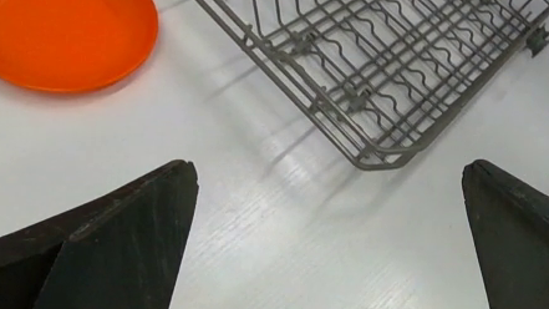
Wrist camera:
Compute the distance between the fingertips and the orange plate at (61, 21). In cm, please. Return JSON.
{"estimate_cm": 38.4}
